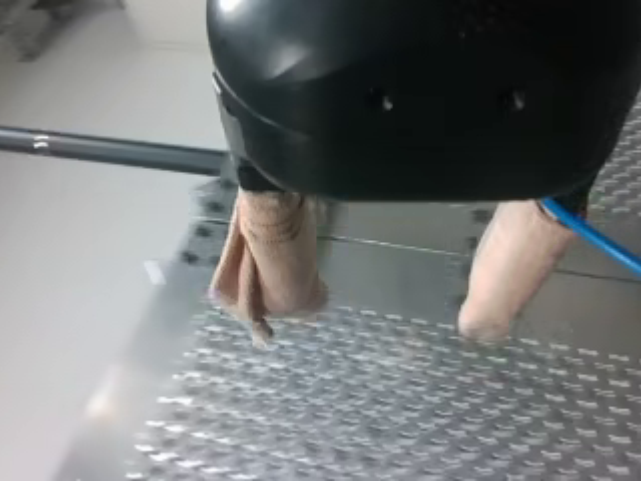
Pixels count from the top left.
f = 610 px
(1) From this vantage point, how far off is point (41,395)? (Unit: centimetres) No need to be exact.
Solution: Close to 51 centimetres.
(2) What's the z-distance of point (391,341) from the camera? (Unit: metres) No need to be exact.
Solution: The depth is 0.45 metres.
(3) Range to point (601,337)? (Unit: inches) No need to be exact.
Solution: The camera is 17 inches from point (601,337).
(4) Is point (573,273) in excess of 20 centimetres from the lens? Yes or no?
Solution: Yes
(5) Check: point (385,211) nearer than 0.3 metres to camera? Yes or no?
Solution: No
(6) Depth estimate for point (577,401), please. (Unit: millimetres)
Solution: Somewhere near 394 millimetres.
